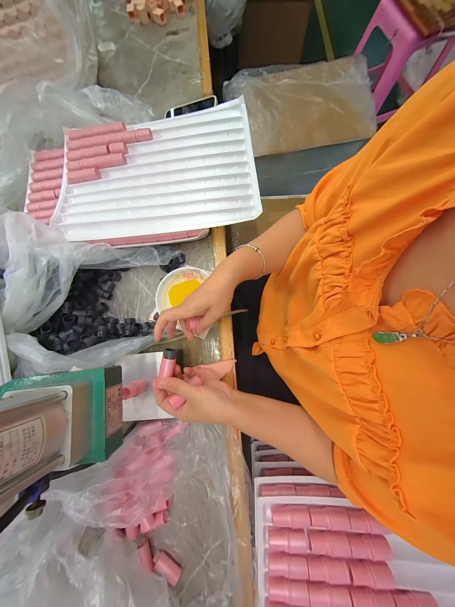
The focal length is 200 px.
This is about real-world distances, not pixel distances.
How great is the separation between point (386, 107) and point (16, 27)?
1.908 m

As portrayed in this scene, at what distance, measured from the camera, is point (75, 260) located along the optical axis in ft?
1.117

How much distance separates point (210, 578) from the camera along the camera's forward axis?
358mm

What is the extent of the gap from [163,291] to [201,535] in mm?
471

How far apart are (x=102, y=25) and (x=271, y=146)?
668 mm

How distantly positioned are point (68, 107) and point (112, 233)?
0.341 meters

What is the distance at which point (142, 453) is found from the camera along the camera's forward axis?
360 mm

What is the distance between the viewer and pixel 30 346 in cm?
33.1

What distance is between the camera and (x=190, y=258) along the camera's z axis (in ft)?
1.576

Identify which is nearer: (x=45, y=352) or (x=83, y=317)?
(x=45, y=352)

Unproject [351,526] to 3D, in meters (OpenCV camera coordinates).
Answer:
(0.187, 0.337, 0.305)

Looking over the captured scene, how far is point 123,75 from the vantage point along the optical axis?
634 mm

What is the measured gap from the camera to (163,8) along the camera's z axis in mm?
620

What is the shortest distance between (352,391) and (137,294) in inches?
17.64

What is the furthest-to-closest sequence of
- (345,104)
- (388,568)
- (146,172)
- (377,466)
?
(345,104), (146,172), (388,568), (377,466)

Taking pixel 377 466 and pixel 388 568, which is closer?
pixel 377 466

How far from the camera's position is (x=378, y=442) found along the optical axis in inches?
7.26

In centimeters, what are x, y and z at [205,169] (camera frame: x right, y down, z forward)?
(-5.0, -30.3, 45.8)

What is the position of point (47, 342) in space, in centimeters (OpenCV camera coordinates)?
(-35.4, 7.6, 39.7)

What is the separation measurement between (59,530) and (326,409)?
421 mm

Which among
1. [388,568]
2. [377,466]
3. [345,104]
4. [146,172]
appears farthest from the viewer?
[345,104]

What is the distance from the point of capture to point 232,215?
428mm

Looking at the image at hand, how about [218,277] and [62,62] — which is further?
[62,62]
